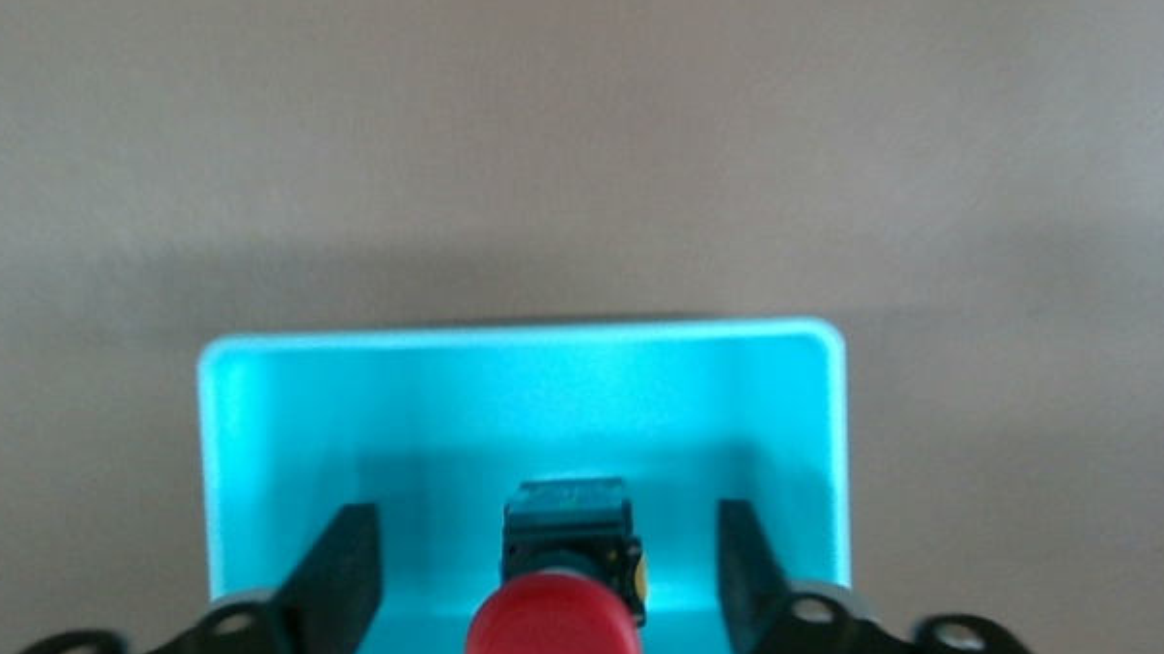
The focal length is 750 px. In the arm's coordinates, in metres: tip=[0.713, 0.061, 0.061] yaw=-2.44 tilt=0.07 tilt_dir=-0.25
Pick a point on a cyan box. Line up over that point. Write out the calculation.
Cyan box: pixel (524, 415)
Spot straight below the gripper: (573, 442)
Gap right in the picture ≈ -0.016 m
Gap up in the picture ≈ 0.008 m
Picture right, in the arm's axes = (cos(yaw), sin(yaw)) = (cos(-2.44), sin(-2.44)) = (-0.764, -0.645)
Picture up, in the arm's axes = (-sin(yaw), cos(yaw)) = (0.645, -0.764)
Move = gap right × picture right + gap up × picture up = -0.016 × (-0.764, -0.645) + 0.008 × (0.645, -0.764) = (0.017, 0.004) m
Goal = tip + move = (0.713, 0.061) + (0.017, 0.004) = (0.730, 0.065) m
Distance to move = √(0.017² + 0.004²) = 0.017 m
Lined up to begin with (within 0.02 m)? 0.017 < 0.02, so yes
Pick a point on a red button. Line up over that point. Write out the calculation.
Red button: pixel (554, 643)
Spot straight below the gripper: (573, 442)
Gap right in the picture ≈ 0.002 m
Gap up in the picture ≈ -0.019 m
Picture right, in the arm's axes = (cos(yaw), sin(yaw)) = (cos(-2.44), sin(-2.44)) = (-0.764, -0.645)
Picture up, in the arm's axes = (-sin(yaw), cos(yaw)) = (0.645, -0.764)
Move = gap right × picture right + gap up × picture up = 0.002 × (-0.764, -0.645) + (-0.019) × (0.645, -0.764) = (-0.014, 0.013) m
Goal = tip + move = (0.713, 0.061) + (-0.014, 0.013) = (0.699, 0.074) m
Distance to move = √((-0.014)² + 0.013²) = 0.019 m
Lined up to begin with (within 0.02 m)? 0.019 < 0.02, so yes
